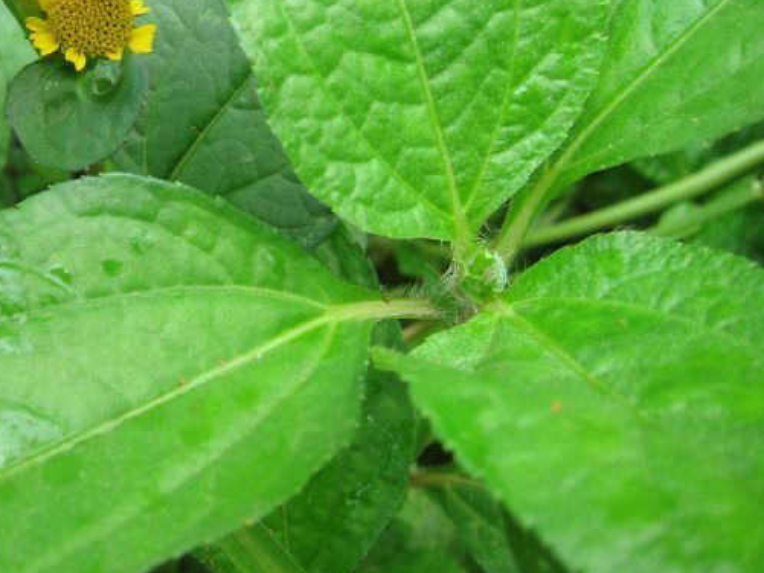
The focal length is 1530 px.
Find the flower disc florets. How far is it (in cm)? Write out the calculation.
Pixel: (90, 16)
Edges: (26, 22), (148, 9)
Size in the image = sqrt((148 - 26)**2 + (22 - 9)**2) = 123 px
Actual size ~ 1.0 cm
Distance from the camera = focal length * actual size / size in the image = 1530 * 1.0 / 123 = 12.4 cm
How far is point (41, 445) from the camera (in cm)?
10.7
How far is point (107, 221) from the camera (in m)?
0.116
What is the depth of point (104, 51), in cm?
12.8
